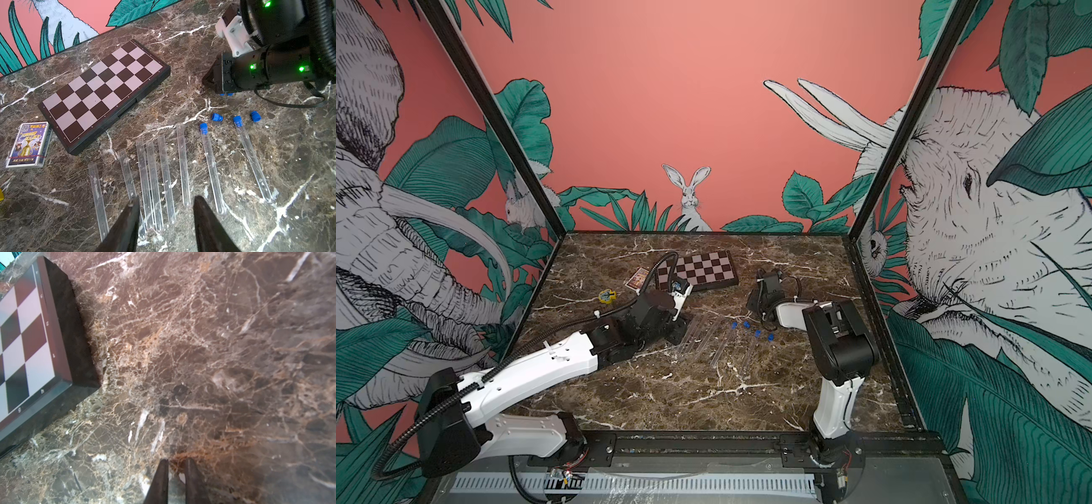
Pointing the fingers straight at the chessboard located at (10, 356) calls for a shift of 16.2 centimeters left and 4.5 centimeters up.
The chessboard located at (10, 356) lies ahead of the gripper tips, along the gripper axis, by 7.5 centimeters.
